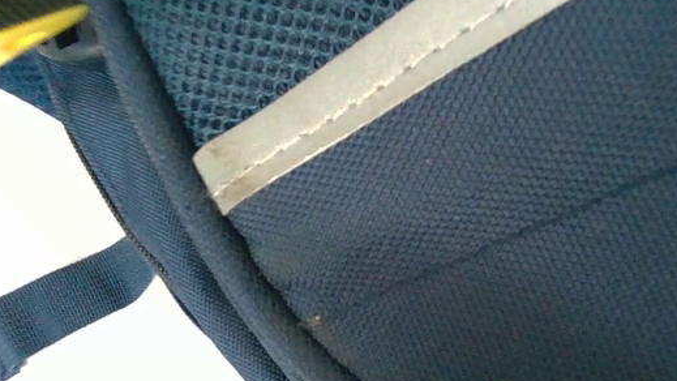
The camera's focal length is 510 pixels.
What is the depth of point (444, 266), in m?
0.062
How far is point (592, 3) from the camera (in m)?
0.053
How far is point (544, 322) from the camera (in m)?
0.062
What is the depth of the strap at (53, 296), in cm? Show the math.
Physical span ~ 2.4 cm
Opposite edges: (41, 277), (74, 330)
Span in pixels = sqrt((74 - 41)**2 + (330 - 277)**2) = 62 px
Depth = focal length * physical span / span in pixels = 510 * 2.4 / 62 = 19.7 cm
